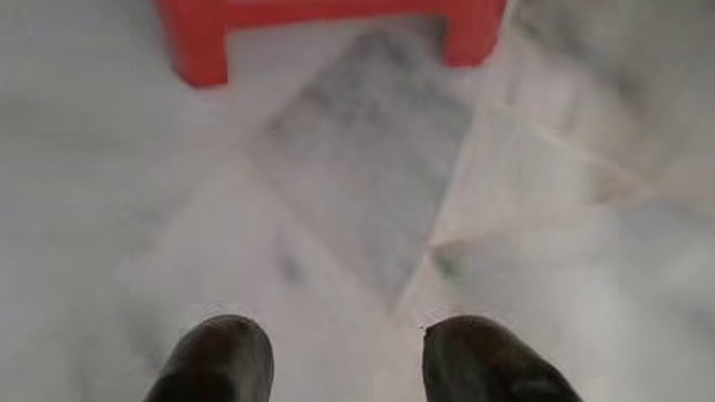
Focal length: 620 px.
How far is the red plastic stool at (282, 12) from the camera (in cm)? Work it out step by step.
True size ≈ 31.6 cm
Edges: (161, 12), (503, 12)
Size in the image = 503 − 161 = 342 px
Depth = focal length × true size ÷ size in the image = 620 × 31.6 ÷ 342 = 57.3 cm
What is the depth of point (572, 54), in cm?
66.1
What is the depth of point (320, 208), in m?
0.653
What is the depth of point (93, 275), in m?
0.657
